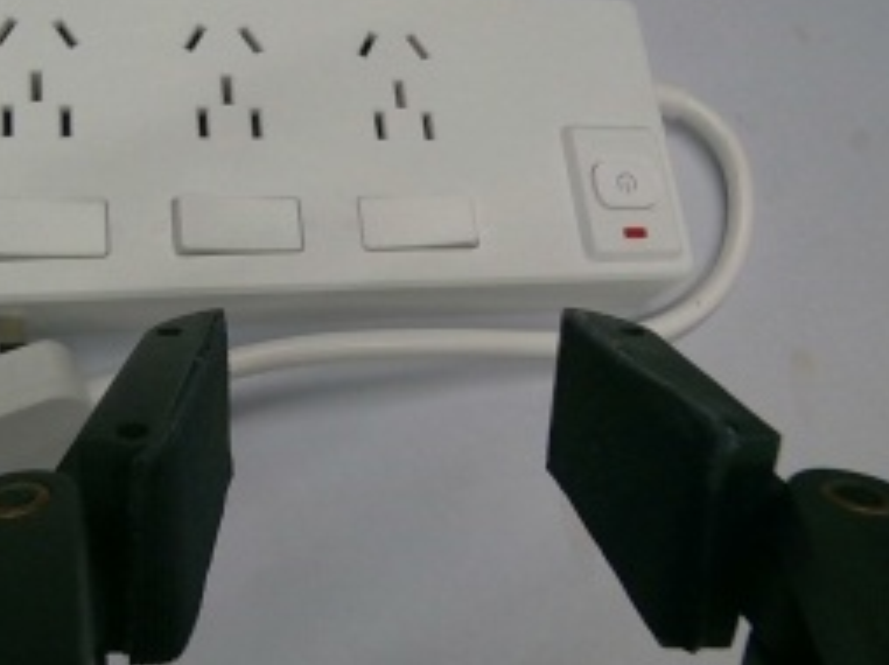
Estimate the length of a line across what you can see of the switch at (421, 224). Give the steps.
Physical span ≈ 2.8 cm
Opposite edges: (362, 224), (474, 224)
Apparent span = 474 − 362 = 112 px
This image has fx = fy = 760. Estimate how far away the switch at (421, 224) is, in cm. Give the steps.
Depth = focal length × physical span ÷ apparent span = 760 × 2.8 ÷ 112 = 19.0 cm
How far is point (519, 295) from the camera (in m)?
0.190
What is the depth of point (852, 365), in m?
0.225
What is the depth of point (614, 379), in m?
0.094
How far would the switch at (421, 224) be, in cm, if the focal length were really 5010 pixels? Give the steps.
Depth = focal length × physical span ÷ apparent span = 5010 × 2.8 ÷ 112 = 125.2 cm
